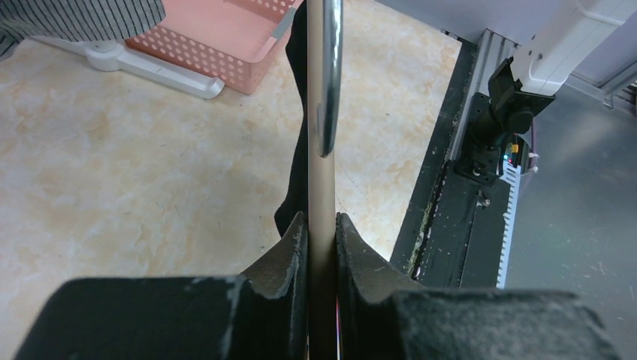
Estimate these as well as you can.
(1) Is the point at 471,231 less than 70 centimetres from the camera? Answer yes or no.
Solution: Yes
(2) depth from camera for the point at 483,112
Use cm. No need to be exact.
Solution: ~55 centimetres
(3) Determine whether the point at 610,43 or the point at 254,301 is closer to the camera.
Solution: The point at 254,301
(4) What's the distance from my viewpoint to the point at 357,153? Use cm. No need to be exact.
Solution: ~52 centimetres
